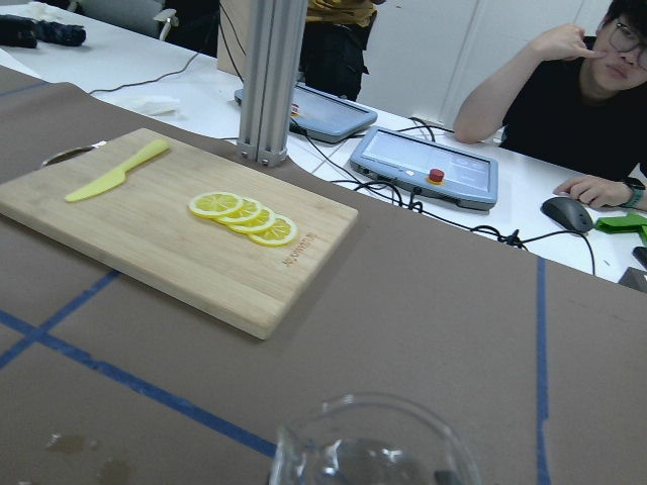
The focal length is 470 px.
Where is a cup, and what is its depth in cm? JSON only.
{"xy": [362, 439], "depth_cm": 34.3}
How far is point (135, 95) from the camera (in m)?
1.052
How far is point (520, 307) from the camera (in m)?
0.513
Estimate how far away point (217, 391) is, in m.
0.357
